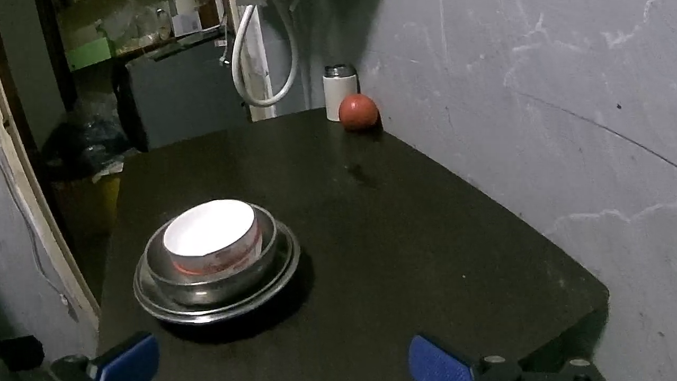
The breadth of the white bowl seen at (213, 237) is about nine centimetres.
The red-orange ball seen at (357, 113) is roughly seven centimetres across.
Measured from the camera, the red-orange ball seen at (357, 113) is sixty-eight centimetres away.
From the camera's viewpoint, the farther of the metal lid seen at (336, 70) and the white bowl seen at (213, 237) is the metal lid.
